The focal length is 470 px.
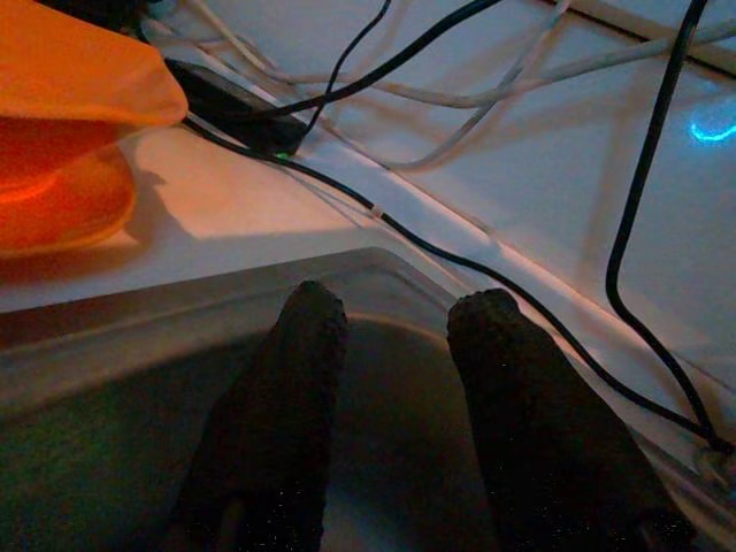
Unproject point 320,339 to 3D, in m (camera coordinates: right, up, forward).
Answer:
(-0.009, -0.012, 0.080)

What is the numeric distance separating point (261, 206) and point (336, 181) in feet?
0.30

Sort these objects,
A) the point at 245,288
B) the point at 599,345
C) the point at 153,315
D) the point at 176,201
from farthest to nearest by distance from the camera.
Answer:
1. the point at 599,345
2. the point at 176,201
3. the point at 245,288
4. the point at 153,315

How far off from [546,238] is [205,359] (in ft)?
0.86

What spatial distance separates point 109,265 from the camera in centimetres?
18.2

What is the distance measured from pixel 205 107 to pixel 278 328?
0.37 m

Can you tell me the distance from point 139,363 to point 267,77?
34.6 cm

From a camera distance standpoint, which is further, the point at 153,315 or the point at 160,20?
the point at 160,20

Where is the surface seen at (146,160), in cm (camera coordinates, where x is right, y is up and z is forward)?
(-13.7, 6.8, 27.9)

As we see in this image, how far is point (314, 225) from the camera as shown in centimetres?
31.6

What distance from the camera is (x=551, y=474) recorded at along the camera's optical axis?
0.06 meters

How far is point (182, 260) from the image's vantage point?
0.21 meters

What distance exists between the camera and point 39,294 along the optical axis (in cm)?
15.1

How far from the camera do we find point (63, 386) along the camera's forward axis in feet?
0.44

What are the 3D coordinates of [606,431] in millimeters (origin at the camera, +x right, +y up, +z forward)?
(33, -22, 62)

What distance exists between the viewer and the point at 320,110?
371mm

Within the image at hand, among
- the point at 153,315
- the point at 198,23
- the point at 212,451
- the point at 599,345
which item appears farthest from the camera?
the point at 198,23

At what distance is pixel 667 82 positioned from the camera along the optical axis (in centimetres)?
22.1

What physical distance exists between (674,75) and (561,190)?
113mm

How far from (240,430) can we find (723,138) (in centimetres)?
31.8

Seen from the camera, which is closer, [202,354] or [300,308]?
[300,308]

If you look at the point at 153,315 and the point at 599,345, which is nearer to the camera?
the point at 153,315

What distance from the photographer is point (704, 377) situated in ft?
0.96
